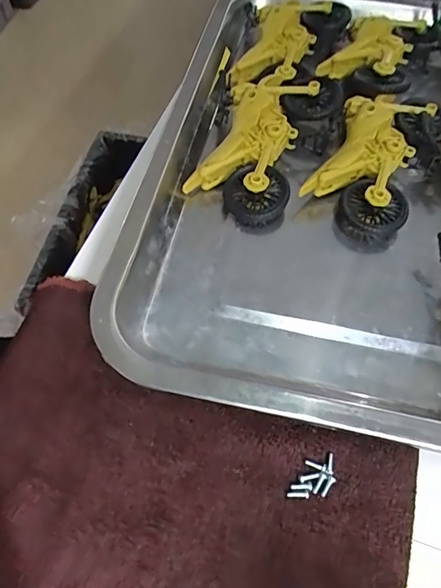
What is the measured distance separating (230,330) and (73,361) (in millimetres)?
81

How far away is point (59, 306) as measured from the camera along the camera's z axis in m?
0.251

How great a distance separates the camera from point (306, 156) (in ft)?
0.971

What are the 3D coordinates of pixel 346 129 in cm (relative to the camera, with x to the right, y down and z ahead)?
(8.0, -10.5, 29.4)

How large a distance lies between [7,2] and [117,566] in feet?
5.799

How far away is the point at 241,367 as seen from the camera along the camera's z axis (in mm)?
223

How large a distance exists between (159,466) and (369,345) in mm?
118

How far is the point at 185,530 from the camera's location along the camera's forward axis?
0.197 metres

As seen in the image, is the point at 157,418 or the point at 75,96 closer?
the point at 157,418

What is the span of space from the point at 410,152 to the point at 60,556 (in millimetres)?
279

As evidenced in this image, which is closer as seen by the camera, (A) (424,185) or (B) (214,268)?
(B) (214,268)

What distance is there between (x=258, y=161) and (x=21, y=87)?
1.888m

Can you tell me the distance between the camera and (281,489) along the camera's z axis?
0.204m

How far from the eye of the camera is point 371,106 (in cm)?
28.6

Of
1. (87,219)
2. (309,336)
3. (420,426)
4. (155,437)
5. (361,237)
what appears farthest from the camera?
(87,219)

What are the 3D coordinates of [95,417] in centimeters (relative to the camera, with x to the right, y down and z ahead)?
(-6.0, 5.9, 22.0)

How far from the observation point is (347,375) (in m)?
0.225

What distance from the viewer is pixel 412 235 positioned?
0.897 feet

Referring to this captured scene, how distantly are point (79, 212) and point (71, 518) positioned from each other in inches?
28.22

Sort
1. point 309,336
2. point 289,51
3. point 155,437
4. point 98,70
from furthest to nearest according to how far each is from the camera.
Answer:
point 98,70, point 289,51, point 309,336, point 155,437

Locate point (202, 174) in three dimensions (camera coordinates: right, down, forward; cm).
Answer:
(-1.1, -7.1, 27.3)

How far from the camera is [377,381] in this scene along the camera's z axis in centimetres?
22.4

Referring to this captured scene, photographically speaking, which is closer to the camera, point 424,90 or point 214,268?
point 214,268
